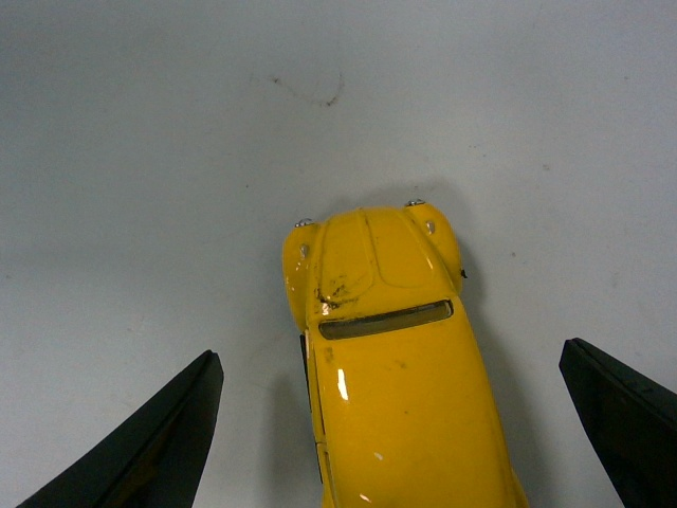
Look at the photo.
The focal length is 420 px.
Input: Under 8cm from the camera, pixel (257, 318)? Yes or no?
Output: no
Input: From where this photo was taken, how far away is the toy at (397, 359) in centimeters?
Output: 9.2cm
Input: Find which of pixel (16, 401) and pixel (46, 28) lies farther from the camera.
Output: pixel (46, 28)
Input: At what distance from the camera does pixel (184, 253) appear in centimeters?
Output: 13.4cm
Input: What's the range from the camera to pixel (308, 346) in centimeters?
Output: 9.8cm
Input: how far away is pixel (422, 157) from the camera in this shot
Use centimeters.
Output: 15.4cm
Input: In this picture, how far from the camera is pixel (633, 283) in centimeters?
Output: 13.9cm
